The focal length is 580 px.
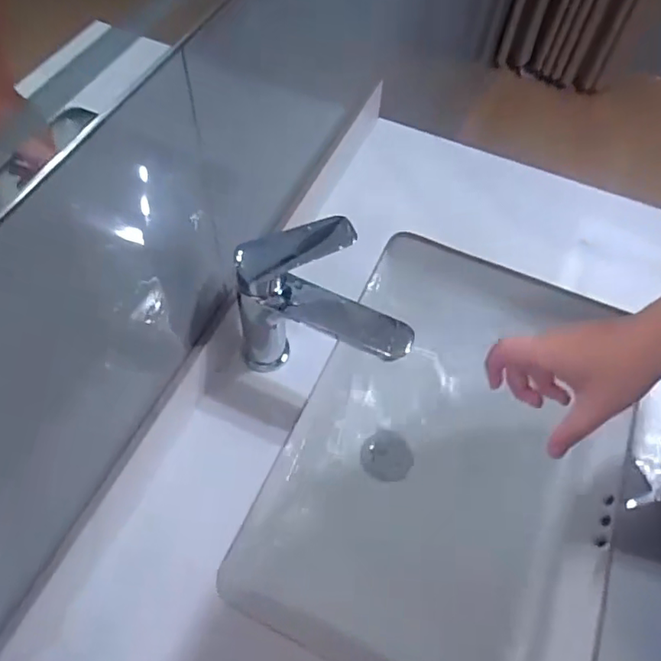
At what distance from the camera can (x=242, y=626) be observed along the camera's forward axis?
1.665 feet

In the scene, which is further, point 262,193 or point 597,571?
point 262,193

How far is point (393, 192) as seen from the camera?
755mm

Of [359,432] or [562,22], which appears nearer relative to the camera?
[359,432]

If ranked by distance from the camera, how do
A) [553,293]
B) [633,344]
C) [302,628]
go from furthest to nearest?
[553,293], [302,628], [633,344]

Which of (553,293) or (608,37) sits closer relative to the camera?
(553,293)

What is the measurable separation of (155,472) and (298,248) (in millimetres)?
256

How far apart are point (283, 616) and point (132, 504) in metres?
0.170

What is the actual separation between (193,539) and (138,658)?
0.097m

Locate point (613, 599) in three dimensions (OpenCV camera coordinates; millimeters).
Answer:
(237, 225, 510)

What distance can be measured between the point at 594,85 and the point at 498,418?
1.992 metres

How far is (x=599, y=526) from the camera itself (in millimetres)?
587

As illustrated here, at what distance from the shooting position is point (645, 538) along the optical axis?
20.71 inches

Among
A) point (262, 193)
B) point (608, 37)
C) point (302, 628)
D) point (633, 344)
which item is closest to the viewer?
point (633, 344)

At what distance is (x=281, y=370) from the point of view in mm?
594

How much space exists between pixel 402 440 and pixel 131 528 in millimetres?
320

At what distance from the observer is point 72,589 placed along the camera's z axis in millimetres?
505

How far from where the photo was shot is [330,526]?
0.647 m

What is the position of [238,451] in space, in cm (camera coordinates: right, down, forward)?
(-8.8, 11.5, 56.0)

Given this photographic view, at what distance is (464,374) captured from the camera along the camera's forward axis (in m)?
0.722

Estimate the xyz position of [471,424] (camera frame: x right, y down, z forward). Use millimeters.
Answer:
(170, 112, 715)

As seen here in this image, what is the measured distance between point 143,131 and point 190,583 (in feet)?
1.796

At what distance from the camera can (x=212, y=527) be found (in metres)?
0.539
